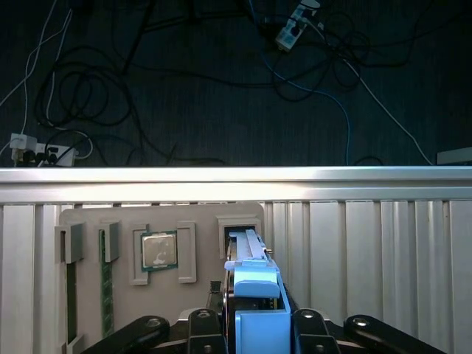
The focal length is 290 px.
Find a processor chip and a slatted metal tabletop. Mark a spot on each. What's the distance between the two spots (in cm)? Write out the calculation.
Processor chip: at (158, 251), depth ≈ 28.6 cm
Slatted metal tabletop: at (369, 258), depth ≈ 31.3 cm
Gap across the image ≈ 22.0 cm
Depth gap = 31.3 - 28.6 = 2.7 cm
Distance = √(gap across the image² + depth gap²) = √(22.0² + 2.7²) = 22.2 cm
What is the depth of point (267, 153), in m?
1.138
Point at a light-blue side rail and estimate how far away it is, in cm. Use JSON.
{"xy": [259, 313], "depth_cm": 11.0}
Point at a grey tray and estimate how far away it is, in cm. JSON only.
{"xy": [199, 221], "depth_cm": 29.6}
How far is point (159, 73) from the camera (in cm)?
112.7
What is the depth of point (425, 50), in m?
1.175
